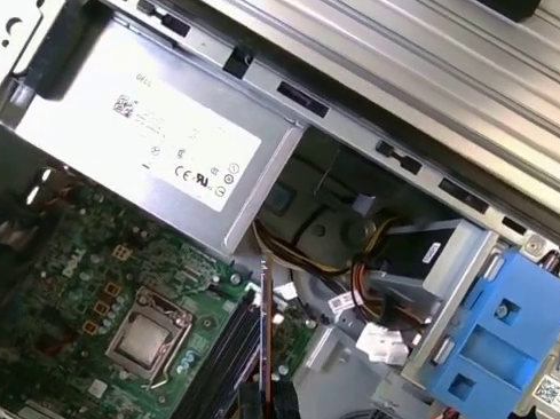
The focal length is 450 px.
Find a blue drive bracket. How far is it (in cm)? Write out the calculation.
Pixel: (498, 337)
Edge pixels: (457, 408), (541, 269)
Span in pixels = √((541 − 457)² + (408 − 269)²) = 162 px
True span ≈ 8.0 cm
Depth = focal length × true span ÷ span in pixels = 450 × 8.0 ÷ 162 = 22.2 cm
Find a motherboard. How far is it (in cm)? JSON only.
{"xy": [69, 277], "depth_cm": 37.7}
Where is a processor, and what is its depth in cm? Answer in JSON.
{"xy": [140, 344], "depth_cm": 37.3}
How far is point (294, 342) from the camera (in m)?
0.377
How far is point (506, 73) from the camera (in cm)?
38.0
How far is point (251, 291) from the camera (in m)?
0.357
